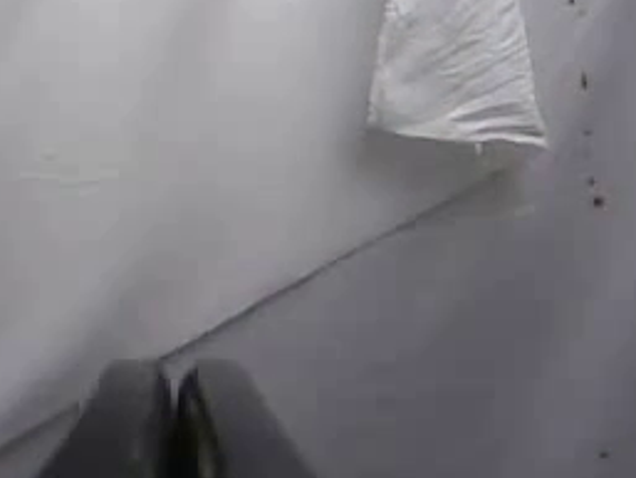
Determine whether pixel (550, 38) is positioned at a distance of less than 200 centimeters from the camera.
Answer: Yep
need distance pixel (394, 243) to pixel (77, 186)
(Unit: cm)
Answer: Just about 30.5 centimeters.
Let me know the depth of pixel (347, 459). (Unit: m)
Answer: Around 1.235 meters.
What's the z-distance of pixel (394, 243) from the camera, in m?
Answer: The depth is 1.163 meters.
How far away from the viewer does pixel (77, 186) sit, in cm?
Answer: Looks like 115.4 centimeters.
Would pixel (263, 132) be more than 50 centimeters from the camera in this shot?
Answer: Yep
